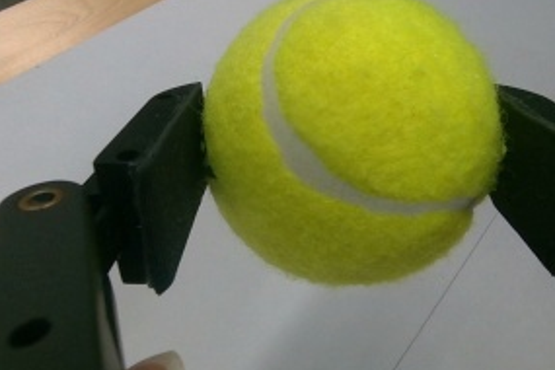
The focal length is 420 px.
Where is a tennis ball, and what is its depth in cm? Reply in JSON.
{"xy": [353, 125], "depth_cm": 8.2}
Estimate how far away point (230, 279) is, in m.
0.221
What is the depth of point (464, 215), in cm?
9.4
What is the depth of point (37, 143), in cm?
25.8
